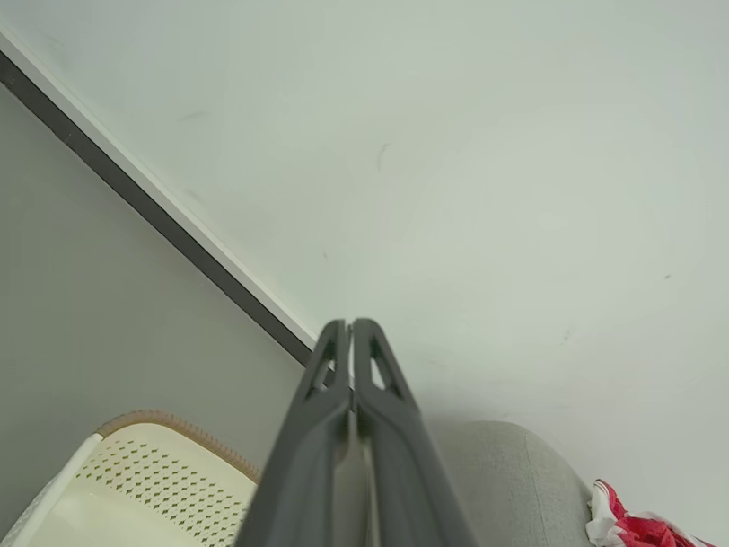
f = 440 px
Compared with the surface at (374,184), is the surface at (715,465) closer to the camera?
No
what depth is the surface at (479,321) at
29.7 inches
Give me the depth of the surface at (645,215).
24.8 inches
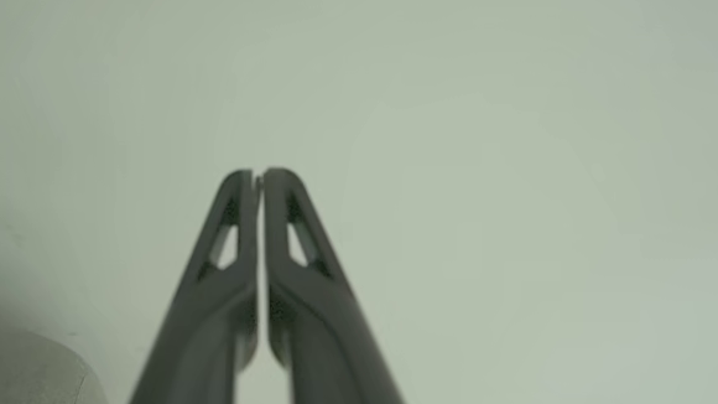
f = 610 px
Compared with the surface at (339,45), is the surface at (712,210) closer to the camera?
No
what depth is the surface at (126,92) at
23.8 inches
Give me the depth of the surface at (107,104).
24.0 inches
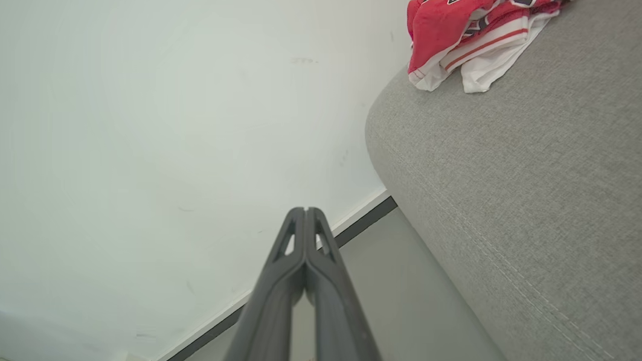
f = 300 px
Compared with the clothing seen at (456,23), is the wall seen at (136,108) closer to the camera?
No
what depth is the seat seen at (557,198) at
7.3 inches
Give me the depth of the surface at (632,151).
6.5 inches
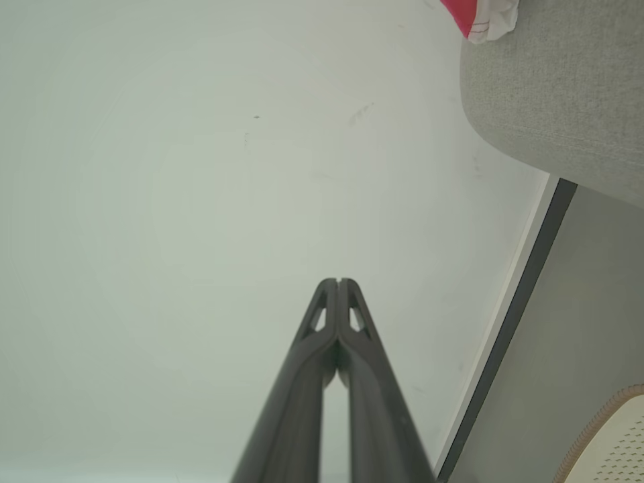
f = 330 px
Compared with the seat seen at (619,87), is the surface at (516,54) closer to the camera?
No
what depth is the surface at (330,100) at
21.1 inches
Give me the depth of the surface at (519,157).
12.8 inches
